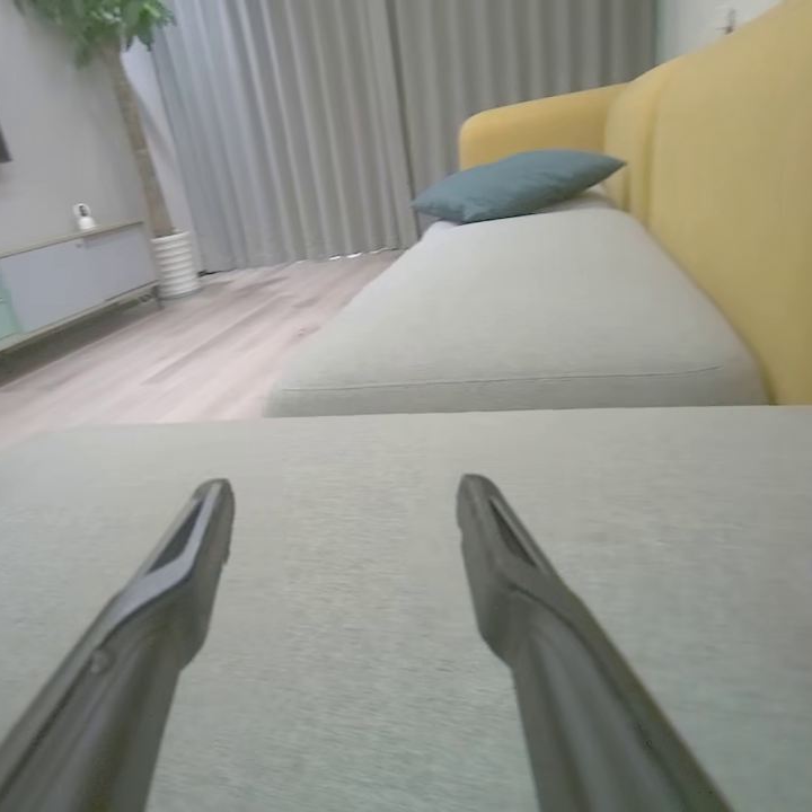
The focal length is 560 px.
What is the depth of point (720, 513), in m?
0.265
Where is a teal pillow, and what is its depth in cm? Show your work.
Position in the image: (534, 178)
Edges: (426, 213), (610, 156)
Size in the image = sqrt((610 - 426)**2 + (213 - 156)**2) = 193 px
Real size ~ 53.0 cm
Distance from the camera = focal length * real size / size in the image = 560 * 53.0 / 193 = 153.8 cm
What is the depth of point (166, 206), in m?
3.451
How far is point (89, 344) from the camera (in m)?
2.749
